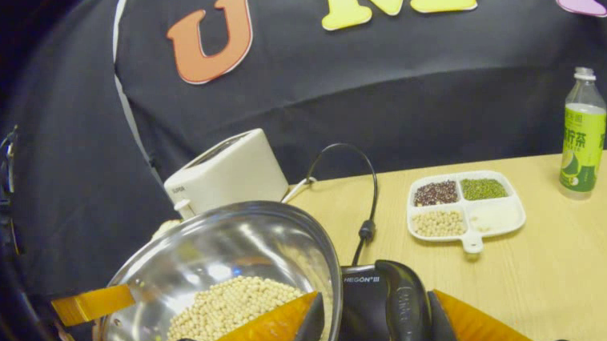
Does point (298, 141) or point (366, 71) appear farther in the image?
point (298, 141)

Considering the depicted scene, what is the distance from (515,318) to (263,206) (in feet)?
0.89

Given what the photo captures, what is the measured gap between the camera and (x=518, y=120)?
429 mm

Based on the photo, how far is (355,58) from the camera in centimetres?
53.7

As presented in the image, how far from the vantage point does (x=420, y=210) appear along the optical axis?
322 millimetres

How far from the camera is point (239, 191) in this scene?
41.2cm

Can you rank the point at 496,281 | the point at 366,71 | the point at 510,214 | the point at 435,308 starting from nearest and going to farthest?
1. the point at 435,308
2. the point at 496,281
3. the point at 510,214
4. the point at 366,71

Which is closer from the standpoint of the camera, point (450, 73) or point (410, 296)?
point (410, 296)

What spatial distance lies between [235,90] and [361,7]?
39.3 centimetres

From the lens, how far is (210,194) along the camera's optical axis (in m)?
0.36

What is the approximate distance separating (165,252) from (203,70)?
585 millimetres

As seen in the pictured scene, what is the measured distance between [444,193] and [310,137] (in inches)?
15.29

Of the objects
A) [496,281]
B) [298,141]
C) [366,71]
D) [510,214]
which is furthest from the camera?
[298,141]

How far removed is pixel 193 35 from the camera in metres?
0.61

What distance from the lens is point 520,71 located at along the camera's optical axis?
380mm

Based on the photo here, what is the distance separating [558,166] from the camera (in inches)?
11.36

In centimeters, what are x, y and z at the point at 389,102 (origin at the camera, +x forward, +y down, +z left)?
(54.6, -17.9, -18.6)

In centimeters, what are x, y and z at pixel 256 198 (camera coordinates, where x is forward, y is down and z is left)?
(45.1, 5.5, 8.5)

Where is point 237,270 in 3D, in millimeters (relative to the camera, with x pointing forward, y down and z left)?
(261, 119, 79)

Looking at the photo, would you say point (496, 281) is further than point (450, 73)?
No

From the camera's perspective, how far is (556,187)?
0.816 ft

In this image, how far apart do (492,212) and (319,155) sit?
43.9cm

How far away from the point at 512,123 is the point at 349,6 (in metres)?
0.50
